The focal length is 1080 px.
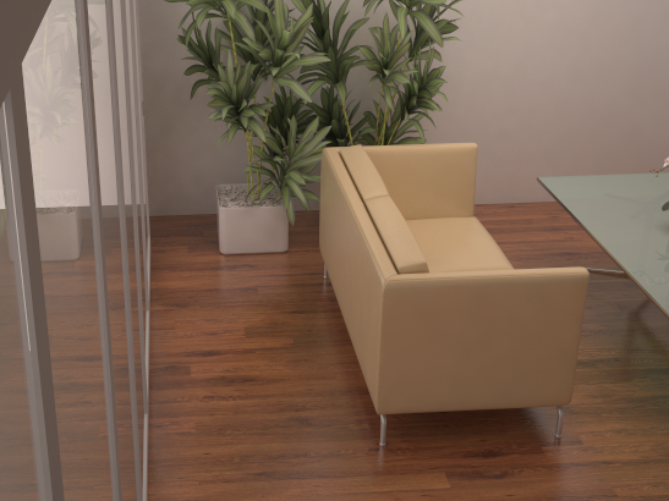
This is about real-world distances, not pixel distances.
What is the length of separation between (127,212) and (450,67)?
3.85 m

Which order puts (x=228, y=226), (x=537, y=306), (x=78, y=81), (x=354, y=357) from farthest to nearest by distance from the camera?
(x=228, y=226), (x=354, y=357), (x=537, y=306), (x=78, y=81)

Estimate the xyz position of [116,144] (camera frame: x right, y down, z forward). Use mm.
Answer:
(-635, -309, 3114)

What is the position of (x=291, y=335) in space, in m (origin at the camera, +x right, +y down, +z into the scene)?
(-0.23, 0.45, 5.66)

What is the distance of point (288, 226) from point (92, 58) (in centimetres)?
439

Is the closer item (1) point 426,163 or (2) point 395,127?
(1) point 426,163

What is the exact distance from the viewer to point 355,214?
5.10 m

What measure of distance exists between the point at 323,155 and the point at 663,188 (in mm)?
1892

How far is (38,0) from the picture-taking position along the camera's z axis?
4.17 ft

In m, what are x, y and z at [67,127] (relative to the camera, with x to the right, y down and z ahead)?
(-0.41, -0.19, 1.64)

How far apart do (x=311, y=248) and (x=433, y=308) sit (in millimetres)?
2310

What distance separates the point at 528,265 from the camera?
6568mm

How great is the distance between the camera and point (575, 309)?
15.1 feet

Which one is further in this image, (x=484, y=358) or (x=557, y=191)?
(x=557, y=191)

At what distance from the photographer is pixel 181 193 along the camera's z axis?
714cm

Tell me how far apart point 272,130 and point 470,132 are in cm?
141

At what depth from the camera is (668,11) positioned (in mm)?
7160

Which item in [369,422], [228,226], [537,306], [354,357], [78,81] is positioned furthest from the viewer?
[228,226]

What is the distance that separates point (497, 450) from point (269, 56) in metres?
2.53

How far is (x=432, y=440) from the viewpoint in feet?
15.7

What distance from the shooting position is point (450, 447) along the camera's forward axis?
4.75 metres

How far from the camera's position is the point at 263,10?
19.5 ft

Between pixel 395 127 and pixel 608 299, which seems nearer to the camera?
pixel 608 299
